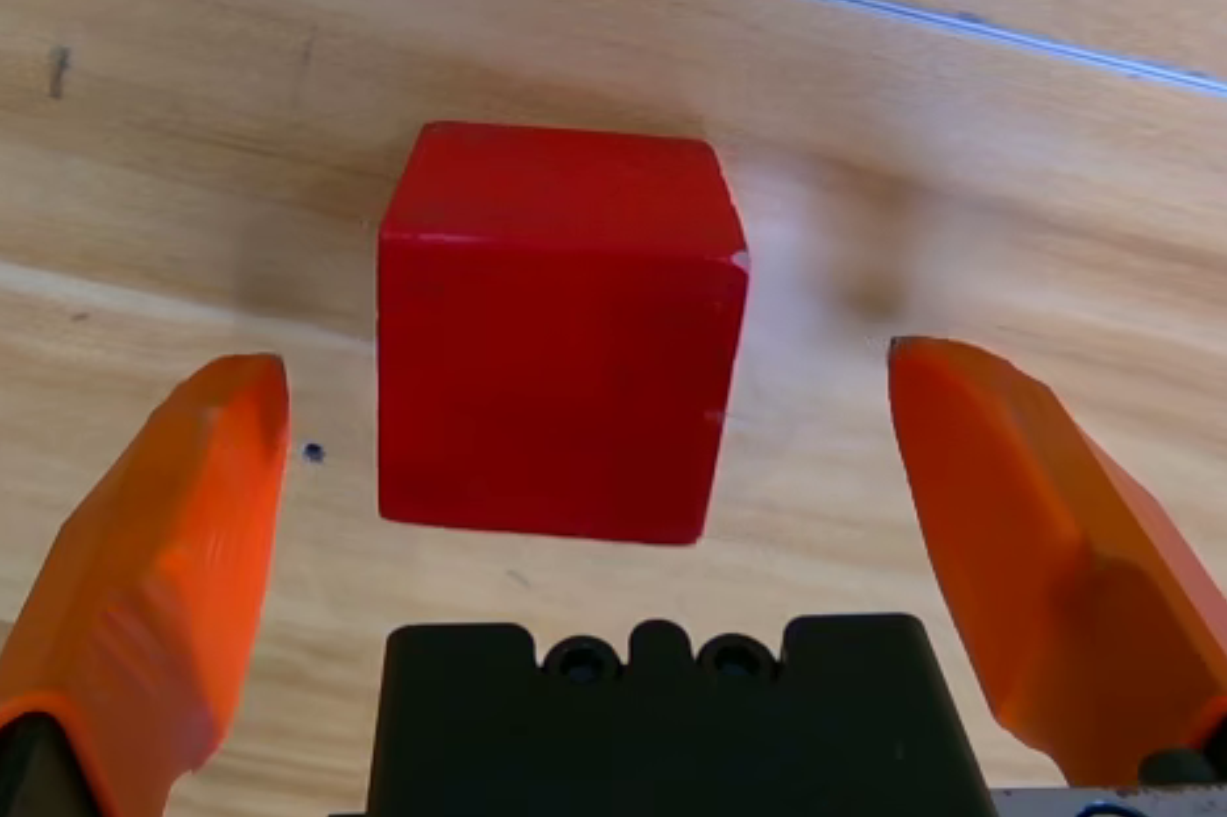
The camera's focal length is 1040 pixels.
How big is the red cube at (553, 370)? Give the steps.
Physical span ≈ 5.3 cm
Edge pixels: (541, 531), (573, 133)
Span in pixels = √((573 − 541)² + (531 − 133)²) = 399 px
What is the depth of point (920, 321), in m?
0.157
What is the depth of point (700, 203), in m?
0.122
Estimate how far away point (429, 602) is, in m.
0.189
